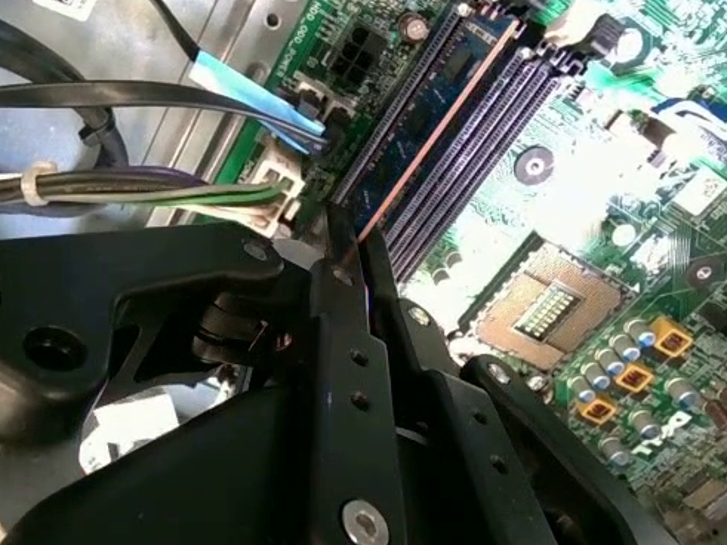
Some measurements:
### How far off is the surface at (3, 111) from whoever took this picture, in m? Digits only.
0.165

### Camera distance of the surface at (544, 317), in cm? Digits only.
20.6

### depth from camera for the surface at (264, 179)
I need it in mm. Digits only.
150

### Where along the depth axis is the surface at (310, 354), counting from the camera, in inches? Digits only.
3.6

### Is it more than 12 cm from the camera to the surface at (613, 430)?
yes

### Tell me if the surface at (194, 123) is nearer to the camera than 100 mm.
no

